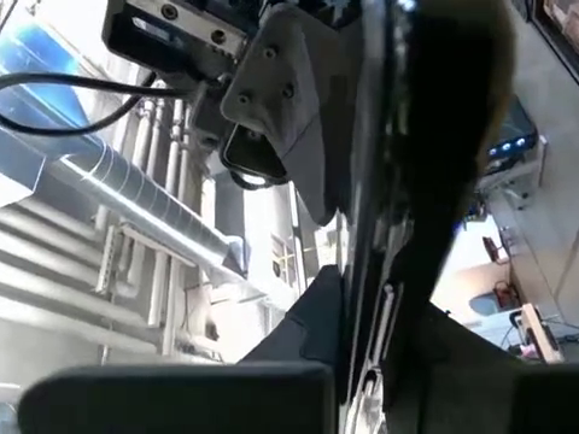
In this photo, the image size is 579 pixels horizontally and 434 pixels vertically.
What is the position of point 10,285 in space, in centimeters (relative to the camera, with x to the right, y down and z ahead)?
(-176.2, 43.3, 260.4)

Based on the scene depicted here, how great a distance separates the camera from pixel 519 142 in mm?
3335

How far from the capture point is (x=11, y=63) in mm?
2386

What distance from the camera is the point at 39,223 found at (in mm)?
2898

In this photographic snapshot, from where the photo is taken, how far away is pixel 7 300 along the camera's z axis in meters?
2.562

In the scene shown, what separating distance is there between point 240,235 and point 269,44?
14.985 feet

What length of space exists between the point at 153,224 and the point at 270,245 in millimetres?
1895

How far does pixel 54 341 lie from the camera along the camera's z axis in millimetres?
2797

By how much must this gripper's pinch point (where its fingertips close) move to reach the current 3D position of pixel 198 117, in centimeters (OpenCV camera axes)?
(-6.8, -7.3, 10.6)

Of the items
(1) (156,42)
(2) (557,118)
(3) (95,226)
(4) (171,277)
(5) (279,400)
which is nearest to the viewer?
(5) (279,400)

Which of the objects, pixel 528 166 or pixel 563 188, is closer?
pixel 563 188

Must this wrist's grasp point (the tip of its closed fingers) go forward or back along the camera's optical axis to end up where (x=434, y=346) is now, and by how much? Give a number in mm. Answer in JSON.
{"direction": "back", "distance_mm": 46}

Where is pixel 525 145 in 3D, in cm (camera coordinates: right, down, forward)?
(210.1, -64.1, 331.3)

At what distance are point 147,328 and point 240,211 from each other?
68.08 inches

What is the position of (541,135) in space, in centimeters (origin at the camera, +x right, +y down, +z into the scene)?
(207.2, -67.3, 305.0)

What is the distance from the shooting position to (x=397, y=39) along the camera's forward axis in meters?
0.042

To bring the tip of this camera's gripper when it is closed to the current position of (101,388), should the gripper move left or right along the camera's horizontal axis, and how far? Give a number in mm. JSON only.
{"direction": "left", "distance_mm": 36}

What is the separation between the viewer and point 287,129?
16.0cm

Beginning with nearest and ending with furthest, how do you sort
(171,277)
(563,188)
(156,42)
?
(156,42)
(563,188)
(171,277)

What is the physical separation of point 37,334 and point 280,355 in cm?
320.7

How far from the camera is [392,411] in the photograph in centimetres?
7.2

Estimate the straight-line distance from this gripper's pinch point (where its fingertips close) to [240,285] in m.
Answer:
4.743

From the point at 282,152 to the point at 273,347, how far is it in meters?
0.107

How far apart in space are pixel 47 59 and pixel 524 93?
11.528ft

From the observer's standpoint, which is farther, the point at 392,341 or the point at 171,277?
the point at 171,277

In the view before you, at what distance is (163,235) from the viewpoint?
360.0 cm
